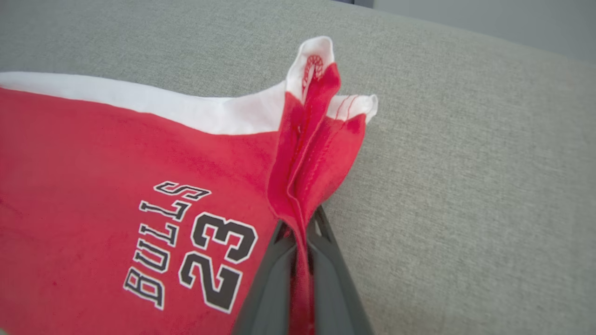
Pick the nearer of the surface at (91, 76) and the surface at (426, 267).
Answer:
surface at (426, 267)
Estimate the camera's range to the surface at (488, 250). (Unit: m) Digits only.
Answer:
0.122
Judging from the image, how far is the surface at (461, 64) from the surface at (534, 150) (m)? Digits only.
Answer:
0.082
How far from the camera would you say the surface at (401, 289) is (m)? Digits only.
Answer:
0.118
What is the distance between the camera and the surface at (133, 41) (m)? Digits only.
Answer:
0.201
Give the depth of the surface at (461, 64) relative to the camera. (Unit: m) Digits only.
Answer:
0.173
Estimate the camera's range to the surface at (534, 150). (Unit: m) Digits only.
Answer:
0.142
